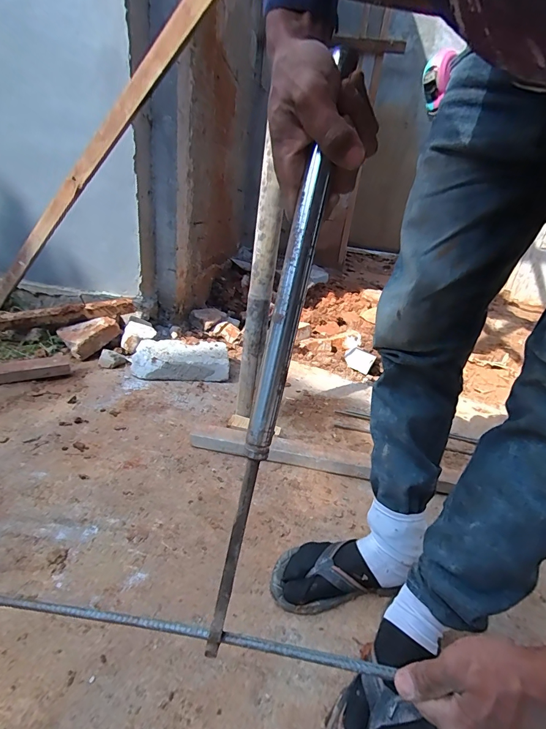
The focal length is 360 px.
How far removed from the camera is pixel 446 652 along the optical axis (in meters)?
0.308

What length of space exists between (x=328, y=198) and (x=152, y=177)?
1314mm

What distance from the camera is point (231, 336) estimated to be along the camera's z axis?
5.650 feet

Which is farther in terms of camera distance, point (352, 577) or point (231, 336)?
point (231, 336)

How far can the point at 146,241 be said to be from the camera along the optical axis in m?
1.431

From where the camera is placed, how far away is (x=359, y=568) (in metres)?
0.596

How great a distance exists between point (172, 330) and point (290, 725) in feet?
4.621

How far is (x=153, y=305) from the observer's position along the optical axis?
62.18 inches

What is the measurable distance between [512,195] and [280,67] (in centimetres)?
28.9

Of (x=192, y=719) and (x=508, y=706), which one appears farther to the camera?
(x=192, y=719)

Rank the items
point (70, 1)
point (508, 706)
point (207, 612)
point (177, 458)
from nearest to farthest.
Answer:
point (508, 706)
point (207, 612)
point (177, 458)
point (70, 1)

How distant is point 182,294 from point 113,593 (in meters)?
1.312

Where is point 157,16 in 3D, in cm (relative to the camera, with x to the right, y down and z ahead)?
(-38.0, -114.4, 117.2)

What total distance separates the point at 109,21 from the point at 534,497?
1.572 metres

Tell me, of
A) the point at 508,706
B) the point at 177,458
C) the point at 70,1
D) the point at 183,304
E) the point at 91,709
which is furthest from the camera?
the point at 183,304

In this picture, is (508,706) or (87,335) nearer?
(508,706)

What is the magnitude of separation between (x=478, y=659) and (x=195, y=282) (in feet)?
5.790

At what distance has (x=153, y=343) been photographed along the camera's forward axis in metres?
1.315

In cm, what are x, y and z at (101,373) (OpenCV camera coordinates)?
(-59.1, 3.3, 122.5)

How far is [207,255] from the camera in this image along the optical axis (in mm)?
2016

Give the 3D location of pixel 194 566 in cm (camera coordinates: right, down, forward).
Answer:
(-14.0, 36.0, 63.4)

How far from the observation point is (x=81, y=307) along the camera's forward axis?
4.371 feet

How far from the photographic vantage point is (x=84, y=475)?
792 millimetres
